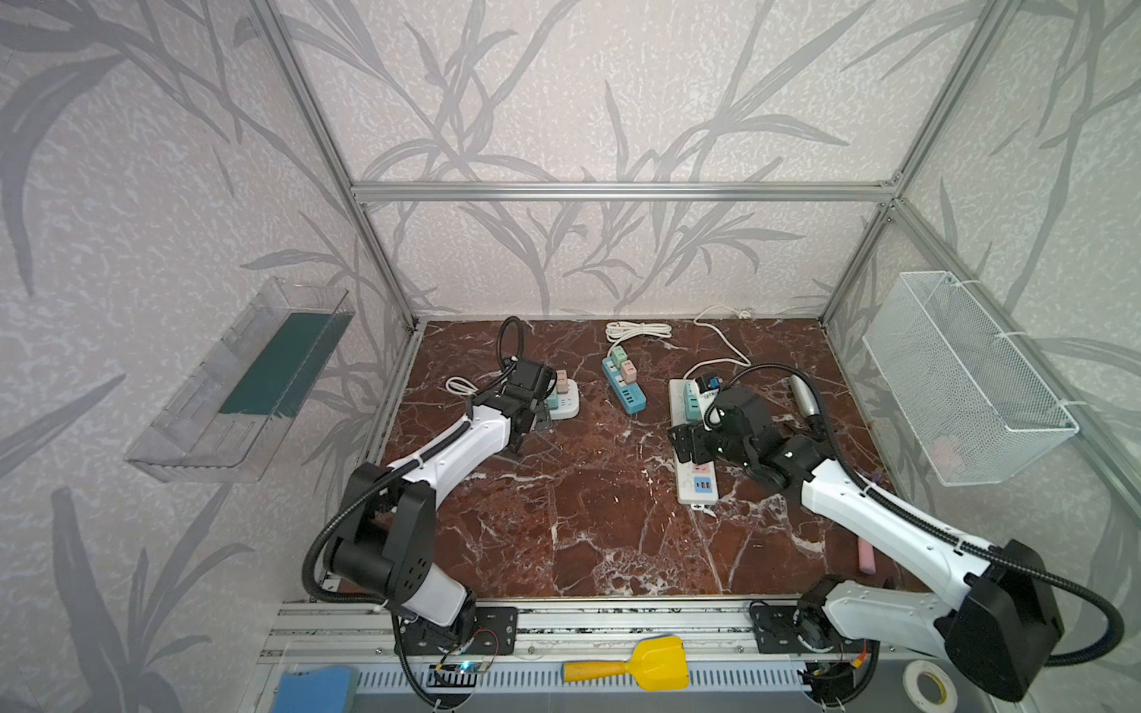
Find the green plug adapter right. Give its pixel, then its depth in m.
(619, 356), 1.070 m
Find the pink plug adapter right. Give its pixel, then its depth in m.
(629, 371), 1.038 m
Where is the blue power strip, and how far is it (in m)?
(629, 396), 1.048 m
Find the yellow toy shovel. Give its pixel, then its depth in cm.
(658, 662), 71.6 cm
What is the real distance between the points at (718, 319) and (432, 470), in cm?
96.1
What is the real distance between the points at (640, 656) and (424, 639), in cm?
36.8
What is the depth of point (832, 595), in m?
0.650
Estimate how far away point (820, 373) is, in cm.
113.6
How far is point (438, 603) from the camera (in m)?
0.599
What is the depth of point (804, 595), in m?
0.688
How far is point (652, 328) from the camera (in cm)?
120.1
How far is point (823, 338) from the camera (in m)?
1.218
